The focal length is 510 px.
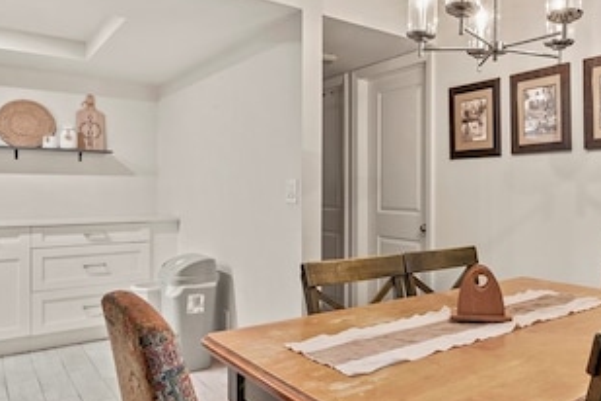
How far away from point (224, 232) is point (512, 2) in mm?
2522

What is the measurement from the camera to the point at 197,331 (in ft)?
12.2

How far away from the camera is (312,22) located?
2955mm

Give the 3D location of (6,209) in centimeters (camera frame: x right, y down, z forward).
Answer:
(-232, 6, 473)

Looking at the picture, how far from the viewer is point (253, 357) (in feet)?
4.55

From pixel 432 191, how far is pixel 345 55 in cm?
123

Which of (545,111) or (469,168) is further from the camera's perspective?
(469,168)

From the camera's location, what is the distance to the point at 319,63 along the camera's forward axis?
2985 mm

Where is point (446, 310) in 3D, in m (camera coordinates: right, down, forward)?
(0.52, 0.38, 1.74)

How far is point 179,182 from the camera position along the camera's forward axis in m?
4.74

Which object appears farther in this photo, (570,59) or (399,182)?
(399,182)

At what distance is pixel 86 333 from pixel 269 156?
88.0 inches

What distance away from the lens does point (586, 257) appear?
2.42 m

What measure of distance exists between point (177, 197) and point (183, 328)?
1.45 m

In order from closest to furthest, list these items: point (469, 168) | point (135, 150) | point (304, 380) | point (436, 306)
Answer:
point (304, 380) < point (436, 306) < point (469, 168) < point (135, 150)

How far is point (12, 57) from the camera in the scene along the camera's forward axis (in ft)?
14.3

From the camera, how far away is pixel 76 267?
438 cm

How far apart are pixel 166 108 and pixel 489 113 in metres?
3.16

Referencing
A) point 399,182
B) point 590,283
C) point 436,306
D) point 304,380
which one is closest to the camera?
point 304,380

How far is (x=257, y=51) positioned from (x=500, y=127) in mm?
1655

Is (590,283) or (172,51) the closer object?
(590,283)

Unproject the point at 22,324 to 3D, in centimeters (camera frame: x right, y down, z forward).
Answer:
(-194, 88, 418)

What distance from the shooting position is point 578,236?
246 cm
